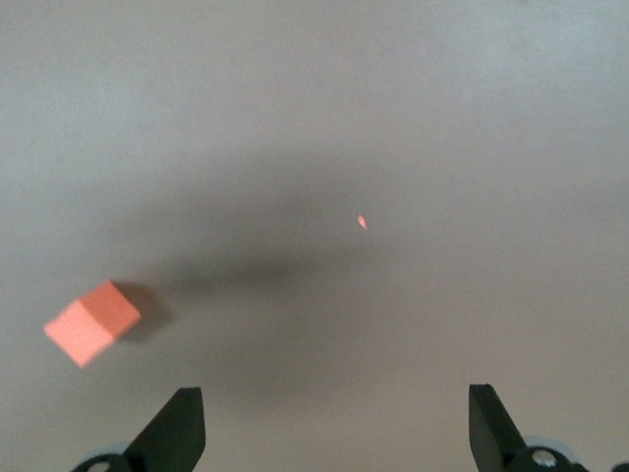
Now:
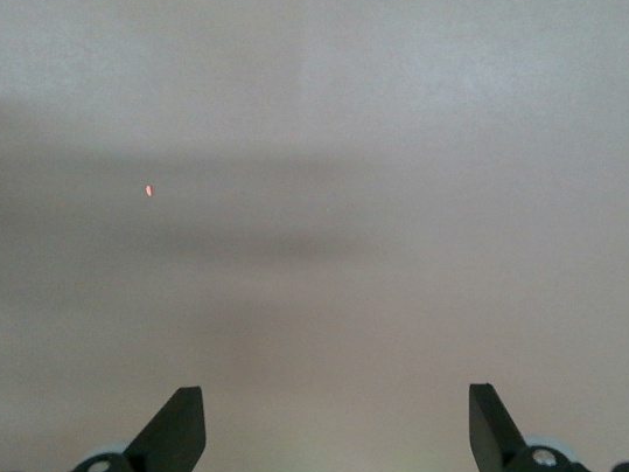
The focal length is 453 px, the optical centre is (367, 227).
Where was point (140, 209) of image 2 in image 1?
[352, 244]
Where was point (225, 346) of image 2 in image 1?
[456, 377]
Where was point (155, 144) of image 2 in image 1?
[365, 169]
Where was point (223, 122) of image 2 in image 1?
[440, 131]
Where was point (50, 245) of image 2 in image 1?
[257, 298]
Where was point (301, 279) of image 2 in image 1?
[540, 292]
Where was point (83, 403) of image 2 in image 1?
[304, 457]
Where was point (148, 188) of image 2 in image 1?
[360, 220]
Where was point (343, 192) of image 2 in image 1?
[585, 186]
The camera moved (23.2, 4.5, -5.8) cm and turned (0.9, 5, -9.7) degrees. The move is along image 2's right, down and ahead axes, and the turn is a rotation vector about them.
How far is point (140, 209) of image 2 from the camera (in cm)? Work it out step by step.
Same point in image 1: (352, 244)
Lens distortion: small
Corrected for the turn = (352, 244) rotated by (-0.9, -5, 9.7) degrees = (309, 245)
Shift in x = 309 - 140 = 169 px
Pixels from centre = 309 - 367 = -58 px
Depth = (focal length × move right - pixels from centre × move ahead) / shift = (453 × 23.2 - (-58) × (-5.8)) / 169 = (10509.6 - 336.4) / 169 = 10173.2 / 169 = 60.2 cm
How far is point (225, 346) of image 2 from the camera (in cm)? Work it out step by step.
Same point in image 1: (456, 377)
Lens distortion: small
Corrected for the turn = (456, 377) rotated by (-0.9, -5, 9.7) degrees = (389, 393)
Shift in x = 389 - 225 = 164 px
Pixels from centre = 389 - 367 = 22 px
Depth = (focal length × move right - pixels from centre × move ahead) / shift = (453 × 23.2 - 22 × (-5.8)) / 164 = (10509.6 - (-127.6)) / 164 = 10637.2 / 164 = 64.9 cm
